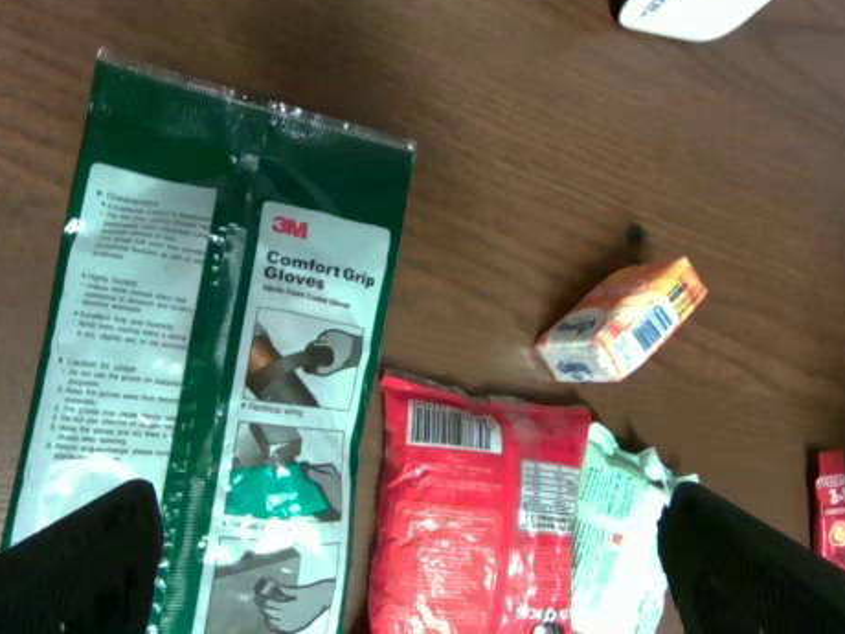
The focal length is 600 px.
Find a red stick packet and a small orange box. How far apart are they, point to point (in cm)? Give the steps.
Red stick packet: pixel (478, 498), depth ~ 26.3 cm
Small orange box: pixel (632, 311), depth ~ 28.1 cm
Gap across the image ~ 11.1 cm
Depth gap = 28.1 - 26.3 = 1.8 cm
Distance = sqrt(gap across the image**2 + depth gap**2) = sqrt(11.1**2 + 1.8**2) = 11.2 cm
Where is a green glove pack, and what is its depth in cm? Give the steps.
Location: (237, 208)
Edges: (48, 325), (371, 387)
Apparent size = sqrt((371 - 48)**2 + (387 - 325)**2) = 329 px
Physical size ~ 13.4 cm
Depth = focal length * physical size / apparent size = 600 * 13.4 / 329 = 24.4 cm
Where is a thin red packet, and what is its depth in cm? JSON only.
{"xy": [833, 515], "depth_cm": 38.3}
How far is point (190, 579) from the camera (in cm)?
23.6
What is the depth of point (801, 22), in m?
0.426
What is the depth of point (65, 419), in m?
0.228
